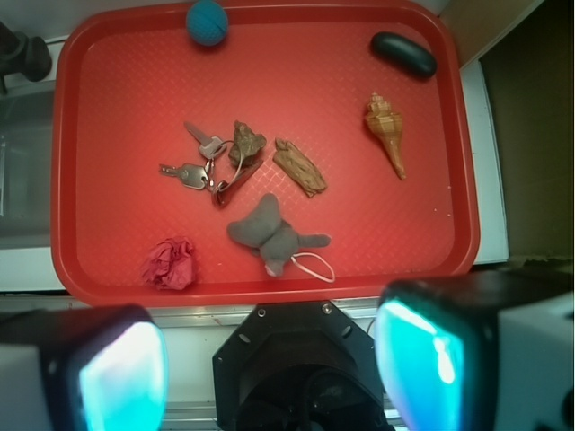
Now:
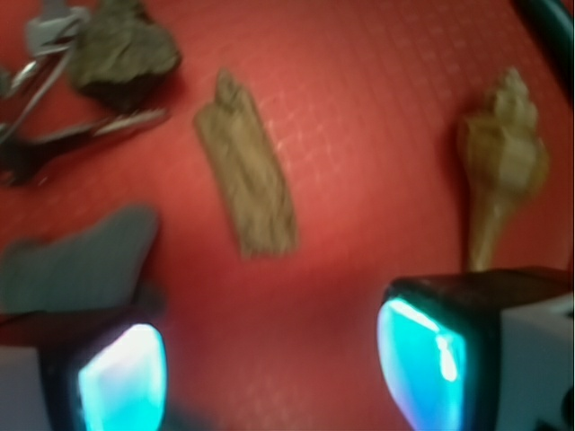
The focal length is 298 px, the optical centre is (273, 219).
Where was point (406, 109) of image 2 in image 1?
[344, 123]
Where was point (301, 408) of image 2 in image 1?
[357, 248]
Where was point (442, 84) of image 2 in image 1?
[353, 107]
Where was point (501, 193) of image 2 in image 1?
[388, 136]
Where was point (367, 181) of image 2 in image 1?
[341, 154]
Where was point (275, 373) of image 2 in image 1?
[340, 237]
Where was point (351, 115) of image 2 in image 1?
[325, 133]
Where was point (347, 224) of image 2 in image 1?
[341, 171]
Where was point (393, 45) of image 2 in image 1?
[329, 102]
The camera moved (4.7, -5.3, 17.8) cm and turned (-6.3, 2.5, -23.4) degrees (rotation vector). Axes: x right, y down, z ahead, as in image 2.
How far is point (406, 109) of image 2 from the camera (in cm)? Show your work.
Match in image 1: (344, 123)
Lens distortion: small
Without the rotation = (344, 123) rotated by (6.3, -2.5, 23.4) degrees = (373, 123)
Shift in x = 373 − 406 = -33 px
Pixels from centre = 373 − 273 = 100 px
Depth = (focal length × move right − pixels from centre × move ahead) / shift = (298 × 4.7 − 100 × 17.8) / (-33) = (1400.6 − 1780) / (-33) = -379.4 / (-33) = 11.5 cm
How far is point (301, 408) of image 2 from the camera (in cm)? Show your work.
Match in image 1: (357, 248)
Lens distortion: small
Without the rotation = (357, 248) rotated by (6.3, -2.5, 23.4) degrees = (331, 244)
Shift in y = 244 − 408 = -164 px
Pixels from centre = 244 − 219 = 25 px
Depth = (focal length × move down − pixels from centre × move ahead) / shift = (298 × (-5.3) − 25 × 17.8) / (-164) = (-1579.4 − 445) / (-164) = -2024.4 / (-164) = 12.3 cm
